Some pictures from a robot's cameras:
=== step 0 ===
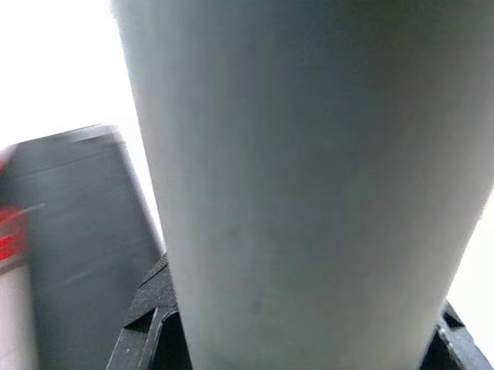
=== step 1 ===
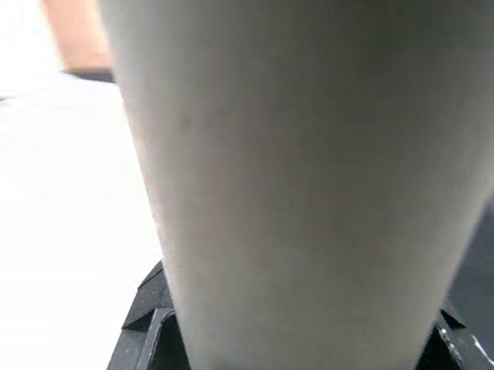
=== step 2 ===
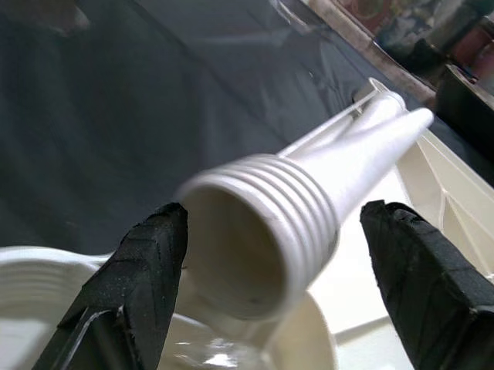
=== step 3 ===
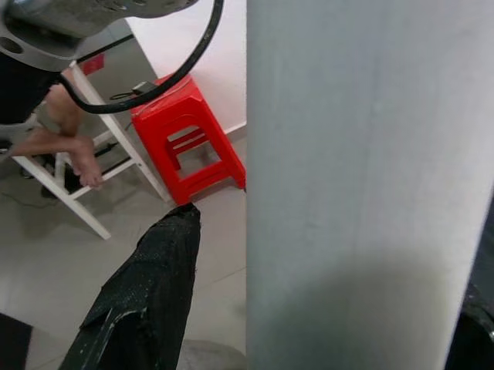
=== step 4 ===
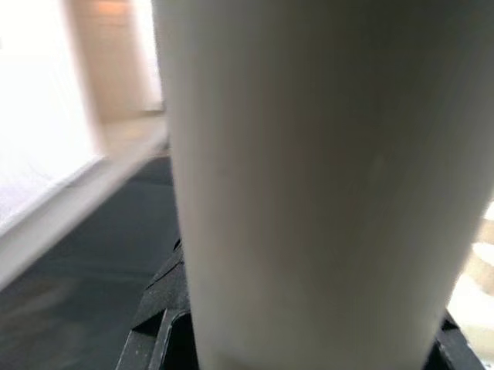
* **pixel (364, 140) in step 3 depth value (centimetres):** 5
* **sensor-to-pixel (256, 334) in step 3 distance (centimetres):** 7
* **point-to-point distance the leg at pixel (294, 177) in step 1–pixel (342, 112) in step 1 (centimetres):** 1
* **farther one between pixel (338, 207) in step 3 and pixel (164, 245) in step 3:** pixel (164, 245) in step 3
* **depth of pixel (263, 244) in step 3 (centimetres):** 6
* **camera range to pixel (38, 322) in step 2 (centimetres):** 10
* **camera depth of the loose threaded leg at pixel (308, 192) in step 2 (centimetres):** 10
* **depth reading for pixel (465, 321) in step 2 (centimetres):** 6
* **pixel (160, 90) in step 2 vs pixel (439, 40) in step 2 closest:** pixel (160, 90) in step 2
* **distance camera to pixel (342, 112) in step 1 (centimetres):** 4
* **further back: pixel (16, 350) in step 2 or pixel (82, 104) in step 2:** pixel (82, 104) in step 2
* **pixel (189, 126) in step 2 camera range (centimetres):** 22
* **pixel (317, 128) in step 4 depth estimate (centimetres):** 4
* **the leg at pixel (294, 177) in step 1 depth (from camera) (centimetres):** 4
